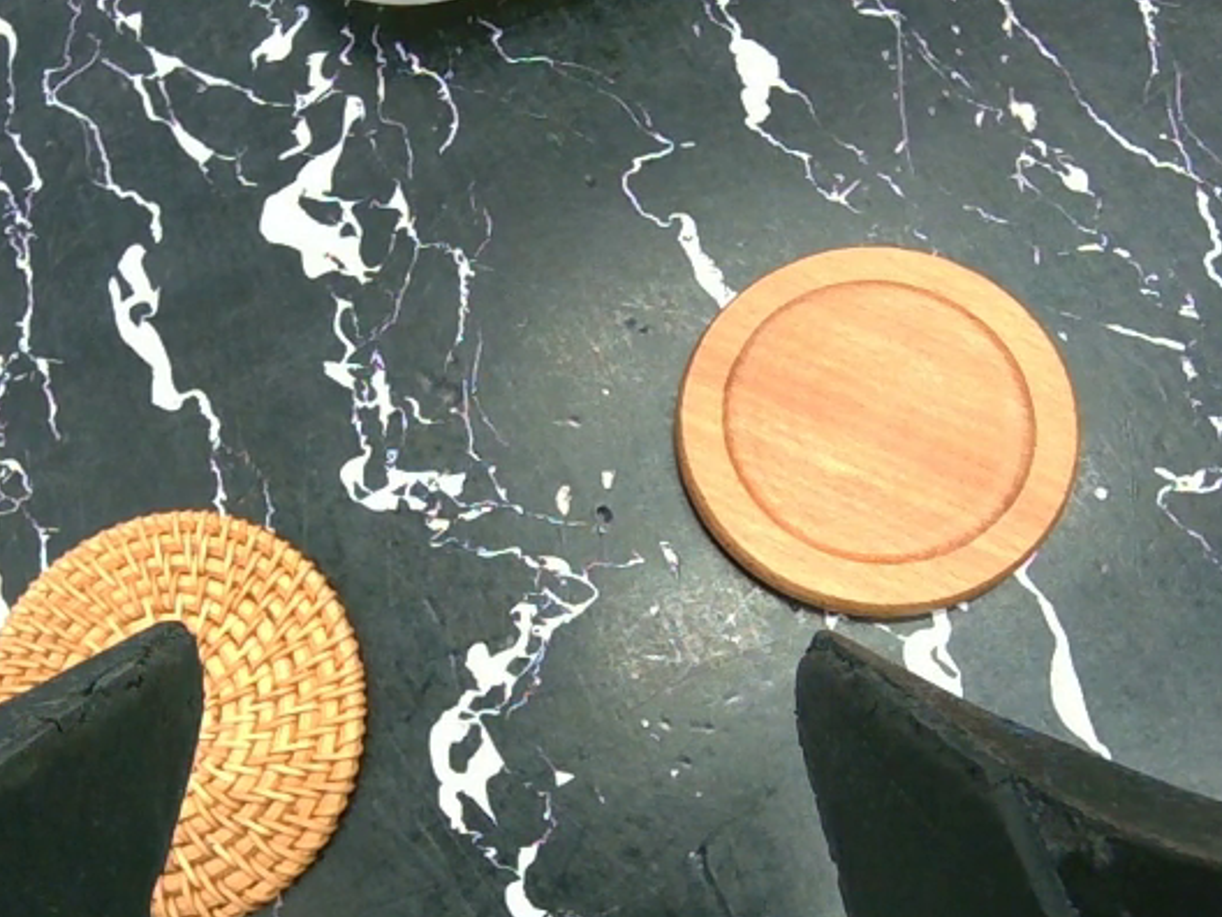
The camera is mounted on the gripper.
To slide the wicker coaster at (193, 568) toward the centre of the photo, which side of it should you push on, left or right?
Left
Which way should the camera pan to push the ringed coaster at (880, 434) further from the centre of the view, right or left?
Left
